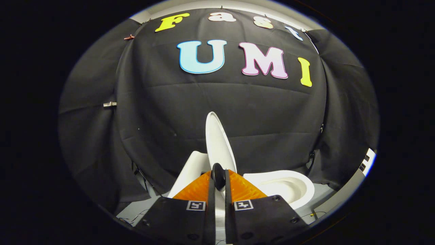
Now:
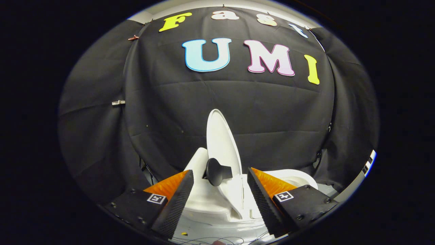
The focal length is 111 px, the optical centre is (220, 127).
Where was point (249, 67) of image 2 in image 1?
[243, 69]
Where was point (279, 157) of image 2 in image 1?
[272, 158]
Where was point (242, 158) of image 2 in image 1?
[237, 160]
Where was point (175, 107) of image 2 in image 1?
[168, 109]
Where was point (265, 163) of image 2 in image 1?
[259, 165]
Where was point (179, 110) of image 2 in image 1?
[172, 112]
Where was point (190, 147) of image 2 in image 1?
[184, 151]
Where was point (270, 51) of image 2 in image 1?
[265, 54]
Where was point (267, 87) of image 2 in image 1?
[261, 89]
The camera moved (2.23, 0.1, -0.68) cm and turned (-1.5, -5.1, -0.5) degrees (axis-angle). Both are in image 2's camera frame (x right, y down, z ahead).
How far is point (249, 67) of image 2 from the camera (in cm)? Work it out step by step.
Match in image 1: (243, 69)
Lens distortion: too large to triangulate
Estimated depth ≈ 59.6 cm
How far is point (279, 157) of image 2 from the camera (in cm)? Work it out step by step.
Match in image 1: (272, 158)
Lens distortion: too large to triangulate
Estimated depth ≈ 81.1 cm
